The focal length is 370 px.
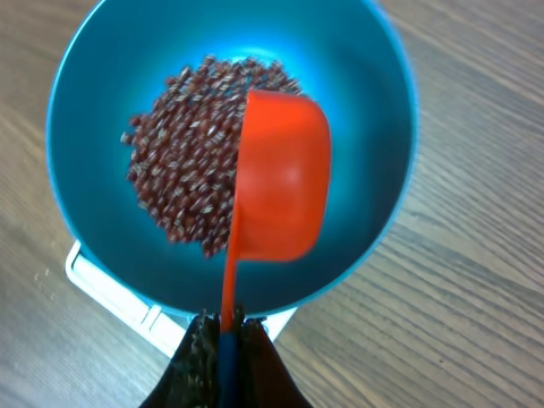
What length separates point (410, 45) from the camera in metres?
0.26

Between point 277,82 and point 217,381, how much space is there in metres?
0.18

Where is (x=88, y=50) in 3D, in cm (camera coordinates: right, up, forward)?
(-8.9, 7.5, 17.0)

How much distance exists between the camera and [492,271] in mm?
251

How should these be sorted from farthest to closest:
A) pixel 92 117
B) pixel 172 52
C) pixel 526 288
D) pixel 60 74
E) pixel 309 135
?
1. pixel 526 288
2. pixel 172 52
3. pixel 92 117
4. pixel 60 74
5. pixel 309 135

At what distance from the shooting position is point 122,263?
0.17m

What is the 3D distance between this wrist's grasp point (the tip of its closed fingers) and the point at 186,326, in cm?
16.8

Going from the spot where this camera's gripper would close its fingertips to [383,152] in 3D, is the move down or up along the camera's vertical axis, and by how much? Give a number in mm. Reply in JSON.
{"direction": "up", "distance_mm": 58}

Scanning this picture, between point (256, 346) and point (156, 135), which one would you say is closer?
point (256, 346)

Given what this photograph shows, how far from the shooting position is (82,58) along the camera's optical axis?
0.17 m

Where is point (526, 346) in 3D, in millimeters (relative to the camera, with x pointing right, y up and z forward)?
(161, -91, 249)

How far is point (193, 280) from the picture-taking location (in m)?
0.19

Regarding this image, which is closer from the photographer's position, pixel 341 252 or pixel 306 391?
pixel 341 252

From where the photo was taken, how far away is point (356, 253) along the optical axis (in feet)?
0.53

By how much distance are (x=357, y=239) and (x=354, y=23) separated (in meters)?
0.10

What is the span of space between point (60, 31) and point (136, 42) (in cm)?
13.5

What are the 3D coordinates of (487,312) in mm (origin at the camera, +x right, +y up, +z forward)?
(139, -70, 251)

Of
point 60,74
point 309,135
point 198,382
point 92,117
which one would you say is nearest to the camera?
point 198,382

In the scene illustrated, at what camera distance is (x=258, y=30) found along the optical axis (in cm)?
20.8

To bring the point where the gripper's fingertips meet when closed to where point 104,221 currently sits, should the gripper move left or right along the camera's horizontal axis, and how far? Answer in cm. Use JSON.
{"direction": "left", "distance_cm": 7.8}

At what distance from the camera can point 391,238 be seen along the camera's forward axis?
25.5 cm

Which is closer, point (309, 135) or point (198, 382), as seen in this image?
point (198, 382)

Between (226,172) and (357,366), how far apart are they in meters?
0.16

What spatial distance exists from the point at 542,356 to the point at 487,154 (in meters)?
0.13

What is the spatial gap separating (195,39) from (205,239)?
117 mm

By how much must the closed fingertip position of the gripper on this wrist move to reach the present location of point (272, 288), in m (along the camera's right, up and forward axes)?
(0.009, -0.007, 0.085)

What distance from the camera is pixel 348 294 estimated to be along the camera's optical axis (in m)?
0.26
